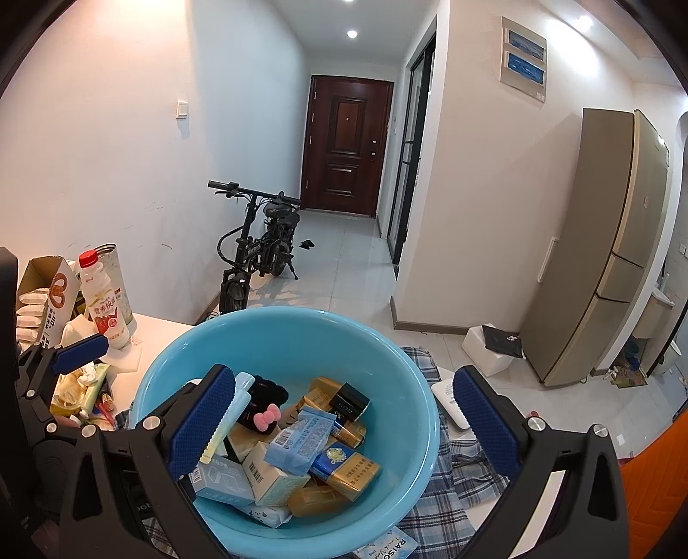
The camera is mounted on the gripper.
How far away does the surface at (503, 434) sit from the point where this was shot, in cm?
6.5
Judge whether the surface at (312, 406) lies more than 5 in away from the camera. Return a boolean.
true
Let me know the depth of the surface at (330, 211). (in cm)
391.9
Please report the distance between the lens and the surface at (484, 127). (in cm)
103.1
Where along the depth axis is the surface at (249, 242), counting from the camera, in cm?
127.6
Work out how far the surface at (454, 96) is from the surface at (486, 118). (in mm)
206
